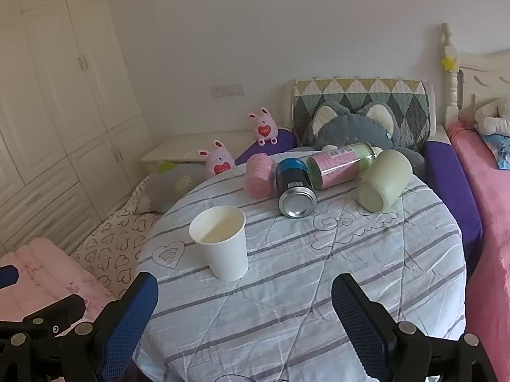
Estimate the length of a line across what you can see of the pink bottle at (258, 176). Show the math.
True size ≈ 9.2 cm
Edge pixels: (257, 198), (261, 153)
Size in the image = √((261 - 257)² + (198 - 153)²) = 45 px
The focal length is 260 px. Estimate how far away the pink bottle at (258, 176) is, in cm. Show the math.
Distance from the camera = focal length · true size / size in the image = 260 · 9.2 / 45 = 53.2 cm
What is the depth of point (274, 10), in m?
1.073
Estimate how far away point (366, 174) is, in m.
0.396
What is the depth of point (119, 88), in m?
1.812
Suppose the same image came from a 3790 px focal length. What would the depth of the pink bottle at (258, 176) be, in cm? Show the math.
Distance from the camera = focal length · true size / size in the image = 3790 · 9.2 / 45 = 774.8 cm
